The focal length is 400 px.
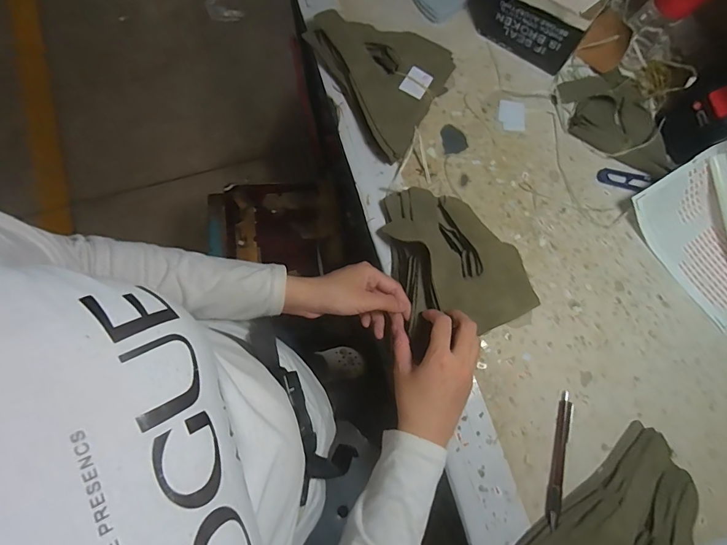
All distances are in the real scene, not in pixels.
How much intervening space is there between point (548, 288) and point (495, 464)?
0.220 meters

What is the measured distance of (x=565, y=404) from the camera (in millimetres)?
474

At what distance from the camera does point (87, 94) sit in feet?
5.284

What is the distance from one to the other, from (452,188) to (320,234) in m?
0.356

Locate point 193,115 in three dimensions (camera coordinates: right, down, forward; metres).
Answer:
(-0.669, -0.616, 1.589)

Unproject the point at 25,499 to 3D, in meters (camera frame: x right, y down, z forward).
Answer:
(-0.115, 0.077, 0.137)

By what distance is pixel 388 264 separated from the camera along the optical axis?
1.660 ft

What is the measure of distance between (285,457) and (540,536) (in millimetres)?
319

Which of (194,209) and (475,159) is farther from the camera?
(194,209)

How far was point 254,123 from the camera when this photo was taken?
156.6 centimetres

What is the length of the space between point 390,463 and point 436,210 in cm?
28.5

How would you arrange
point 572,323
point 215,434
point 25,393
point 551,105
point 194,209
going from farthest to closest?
point 194,209
point 551,105
point 572,323
point 215,434
point 25,393

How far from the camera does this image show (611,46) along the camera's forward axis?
1.840 feet

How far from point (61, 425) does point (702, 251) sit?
673mm

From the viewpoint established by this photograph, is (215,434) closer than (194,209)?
Yes

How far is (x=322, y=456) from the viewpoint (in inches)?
14.78

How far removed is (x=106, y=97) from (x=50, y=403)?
185.7 cm

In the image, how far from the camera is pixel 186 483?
181mm

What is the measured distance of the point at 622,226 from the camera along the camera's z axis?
1.721 feet

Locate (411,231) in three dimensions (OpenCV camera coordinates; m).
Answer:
(0.057, -0.049, 0.482)

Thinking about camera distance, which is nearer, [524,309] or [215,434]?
[215,434]

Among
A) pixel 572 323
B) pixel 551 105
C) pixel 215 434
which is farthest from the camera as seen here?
pixel 551 105

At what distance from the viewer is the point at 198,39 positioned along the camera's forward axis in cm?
162.4
